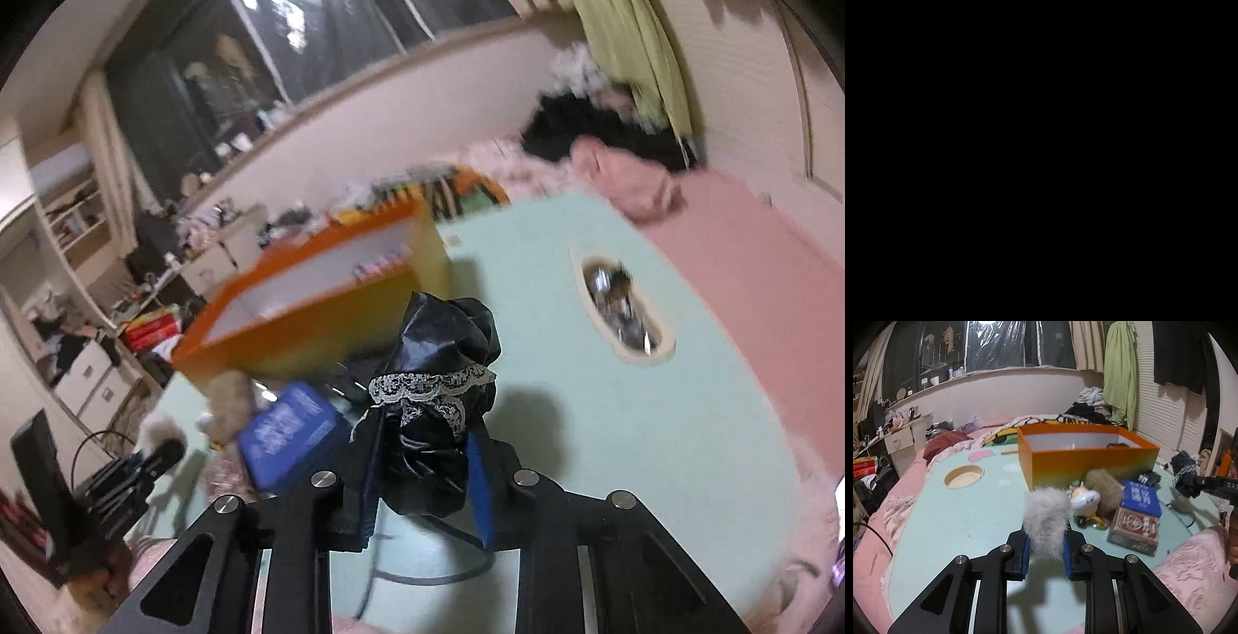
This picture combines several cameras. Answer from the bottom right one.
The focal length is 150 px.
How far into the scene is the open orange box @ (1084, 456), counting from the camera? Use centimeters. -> 18.3 cm
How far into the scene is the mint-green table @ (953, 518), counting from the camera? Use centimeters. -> 18.0 cm
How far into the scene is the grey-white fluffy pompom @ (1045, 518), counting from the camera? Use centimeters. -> 9.9 cm
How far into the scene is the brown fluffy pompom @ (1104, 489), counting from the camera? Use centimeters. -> 16.6 cm
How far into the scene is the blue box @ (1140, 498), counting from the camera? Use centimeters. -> 16.7 cm
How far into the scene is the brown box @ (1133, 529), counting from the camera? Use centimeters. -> 13.1 cm
